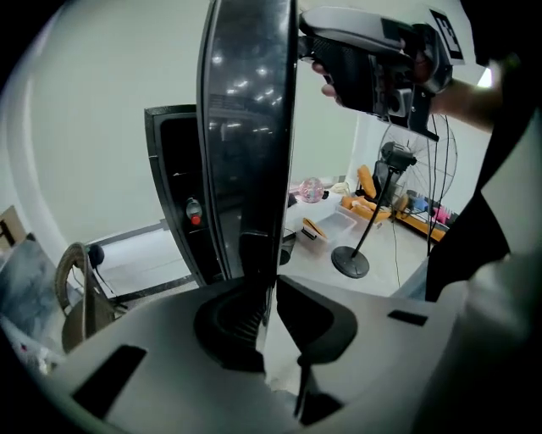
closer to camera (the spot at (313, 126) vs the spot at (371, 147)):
the spot at (313, 126)
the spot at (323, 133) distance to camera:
1.236m
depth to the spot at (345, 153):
1.675m
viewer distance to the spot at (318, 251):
1.132m
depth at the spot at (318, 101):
0.991m
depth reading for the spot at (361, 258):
1.086m
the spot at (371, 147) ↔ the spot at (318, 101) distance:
1.295m
